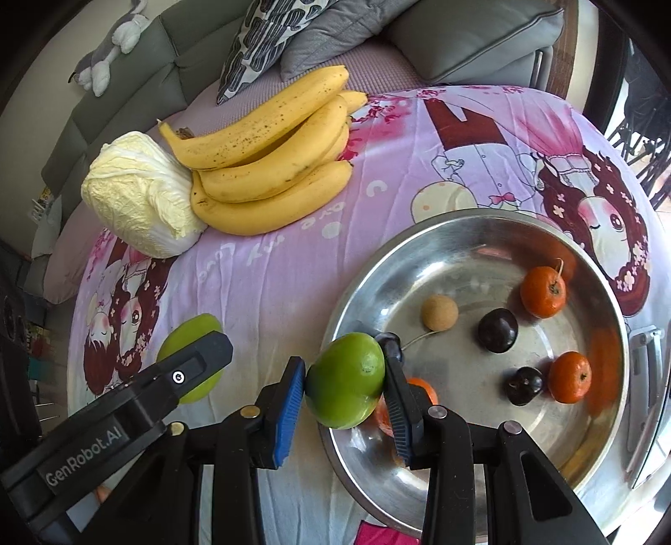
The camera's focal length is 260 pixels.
[INFO] the spot at 272,300 camera depth: 22.3 cm
[INFO] straight-line distance the dark fruits at 498,330 to the oranges at 543,291: 4.3 cm
[INFO] depth at the oranges at 543,291: 13.4 cm
[INFO] 3D dist the bowl at 419,234 to the small tan fruit at 440,312: 5.5 cm
[INFO] distance from the spot at 142,318 to the spot at 344,344: 32.1 cm
[INFO] camera range gap the small tan fruit at 440,312 over the spot at 398,375: 5.8 cm
[INFO] range to the spot at 173,387: 8.8 cm
